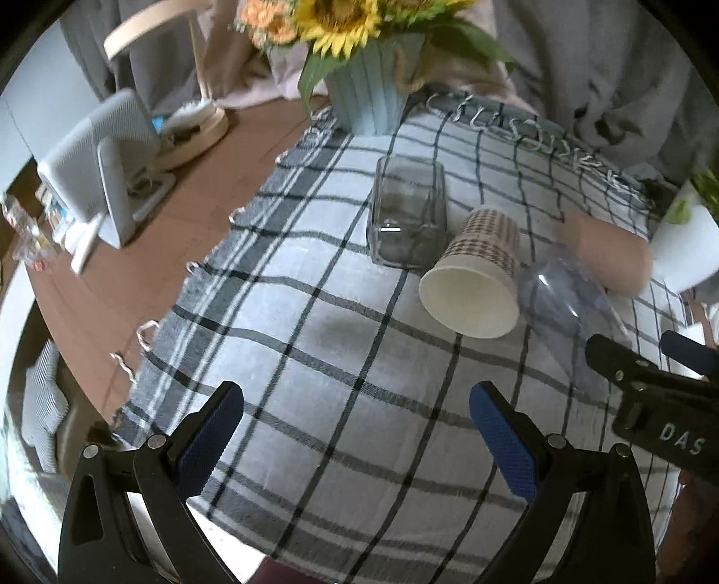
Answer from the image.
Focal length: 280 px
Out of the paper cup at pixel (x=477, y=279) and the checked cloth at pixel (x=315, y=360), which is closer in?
the paper cup
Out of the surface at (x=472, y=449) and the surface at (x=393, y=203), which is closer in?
the surface at (x=472, y=449)
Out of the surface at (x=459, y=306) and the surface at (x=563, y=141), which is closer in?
the surface at (x=459, y=306)
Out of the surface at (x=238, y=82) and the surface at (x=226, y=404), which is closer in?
the surface at (x=226, y=404)
